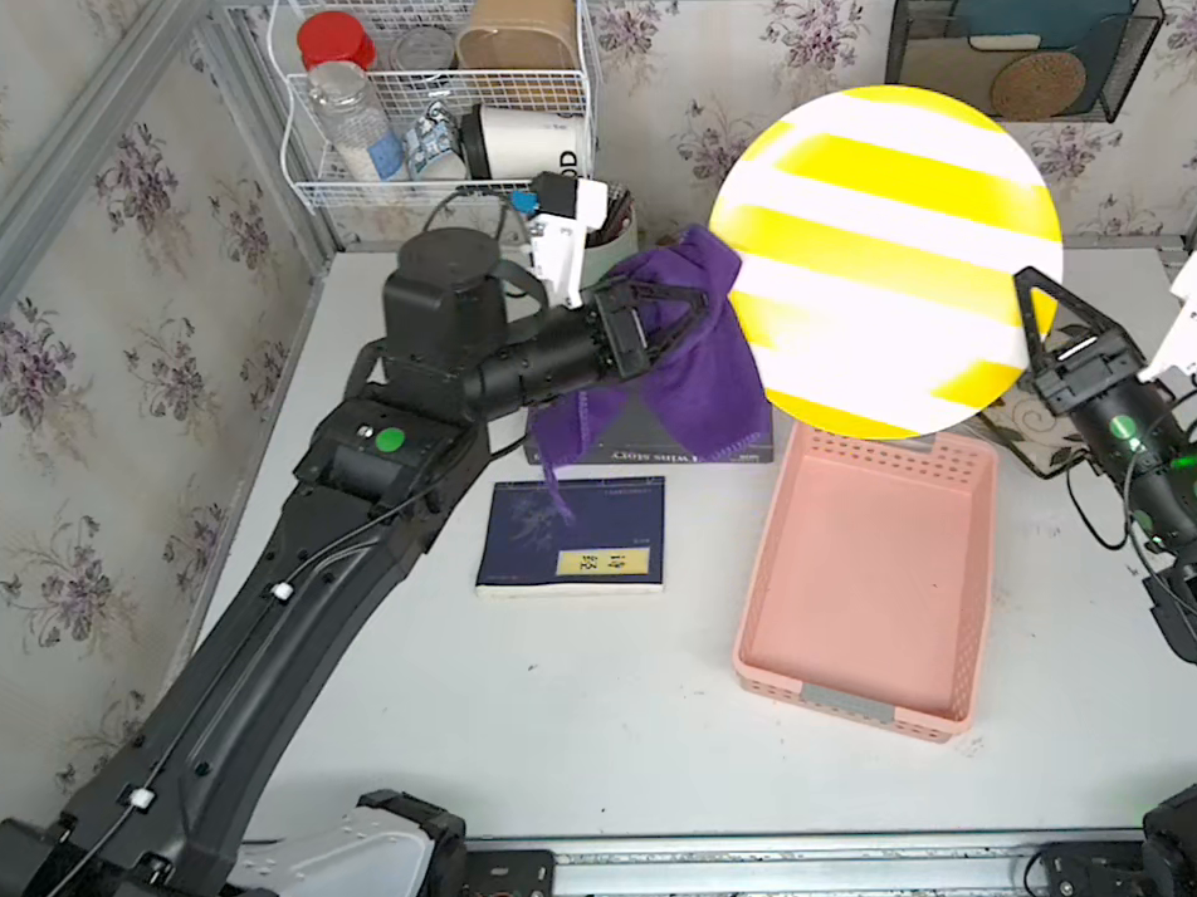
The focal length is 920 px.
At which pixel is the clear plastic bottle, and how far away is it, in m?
(347, 126), 0.933 m
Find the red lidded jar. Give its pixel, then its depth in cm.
(325, 38), 93.7 cm
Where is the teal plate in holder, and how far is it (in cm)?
(1068, 4), 96.6 cm
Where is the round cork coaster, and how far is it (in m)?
(1032, 84), 0.988 m
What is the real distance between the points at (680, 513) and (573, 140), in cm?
40.9
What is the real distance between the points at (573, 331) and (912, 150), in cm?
27.3
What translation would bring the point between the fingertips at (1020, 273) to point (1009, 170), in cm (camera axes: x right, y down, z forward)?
-0.8, -7.2, -0.1
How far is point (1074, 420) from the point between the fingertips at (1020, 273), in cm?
10.9
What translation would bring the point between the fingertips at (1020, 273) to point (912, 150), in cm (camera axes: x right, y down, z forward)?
-7.4, -8.9, 1.3
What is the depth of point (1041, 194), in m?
0.637
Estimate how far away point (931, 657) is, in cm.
87.0
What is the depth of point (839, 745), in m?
0.824
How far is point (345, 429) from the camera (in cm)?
50.5
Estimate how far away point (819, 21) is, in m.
1.041
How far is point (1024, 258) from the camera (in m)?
0.641
